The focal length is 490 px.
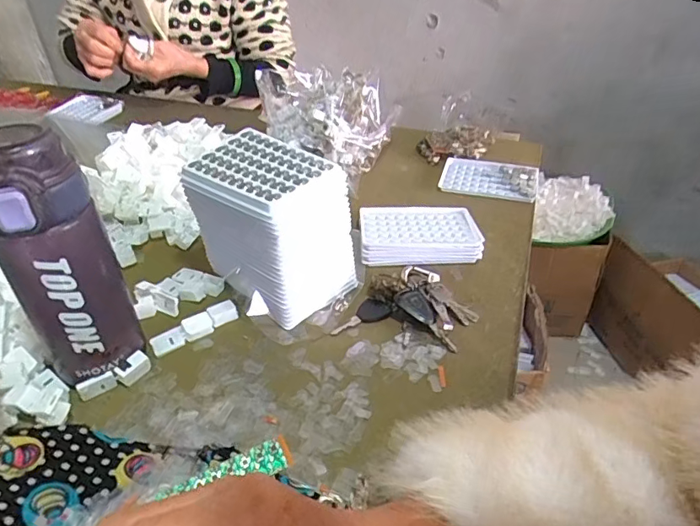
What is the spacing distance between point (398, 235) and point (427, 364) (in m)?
0.165

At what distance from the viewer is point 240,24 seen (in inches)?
41.14

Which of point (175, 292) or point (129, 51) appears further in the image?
point (129, 51)

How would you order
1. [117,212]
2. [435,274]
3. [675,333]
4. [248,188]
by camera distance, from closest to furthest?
[248,188], [435,274], [117,212], [675,333]

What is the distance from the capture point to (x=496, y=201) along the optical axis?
0.640 m

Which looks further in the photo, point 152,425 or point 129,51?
point 129,51

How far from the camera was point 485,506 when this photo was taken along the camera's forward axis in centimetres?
23.6

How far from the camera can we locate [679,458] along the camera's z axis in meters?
0.257

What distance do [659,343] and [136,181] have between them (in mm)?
1210

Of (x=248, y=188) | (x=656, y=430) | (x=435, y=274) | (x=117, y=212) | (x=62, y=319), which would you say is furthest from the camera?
(x=117, y=212)

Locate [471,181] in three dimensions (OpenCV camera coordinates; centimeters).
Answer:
(17.1, -11.4, 67.8)

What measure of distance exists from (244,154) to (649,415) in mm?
374

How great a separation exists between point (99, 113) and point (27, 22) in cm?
127.2

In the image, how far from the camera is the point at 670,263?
56.12 inches

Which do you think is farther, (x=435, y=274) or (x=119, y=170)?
(x=119, y=170)

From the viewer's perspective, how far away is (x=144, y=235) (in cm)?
57.8

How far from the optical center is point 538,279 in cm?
125.1

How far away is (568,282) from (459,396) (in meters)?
0.992

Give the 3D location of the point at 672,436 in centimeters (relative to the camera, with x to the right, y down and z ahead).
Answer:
(17.7, 9.5, 26.8)

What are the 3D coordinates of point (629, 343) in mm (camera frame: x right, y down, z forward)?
(720, 206, 1257)

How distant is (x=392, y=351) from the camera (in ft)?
1.403

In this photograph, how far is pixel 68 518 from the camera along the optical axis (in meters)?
0.306

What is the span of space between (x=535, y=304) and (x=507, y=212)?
508 mm
